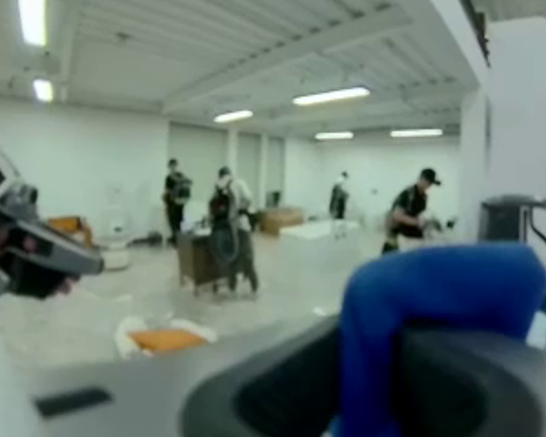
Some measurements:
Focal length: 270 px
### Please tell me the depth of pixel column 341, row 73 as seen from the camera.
approximately 3.21 metres

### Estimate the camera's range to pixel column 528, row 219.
approximately 1.73 metres

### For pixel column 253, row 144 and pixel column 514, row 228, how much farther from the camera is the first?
approximately 5.06 metres

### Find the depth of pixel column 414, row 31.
approximately 1.91 metres

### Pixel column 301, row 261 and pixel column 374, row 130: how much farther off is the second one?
approximately 1.51 metres

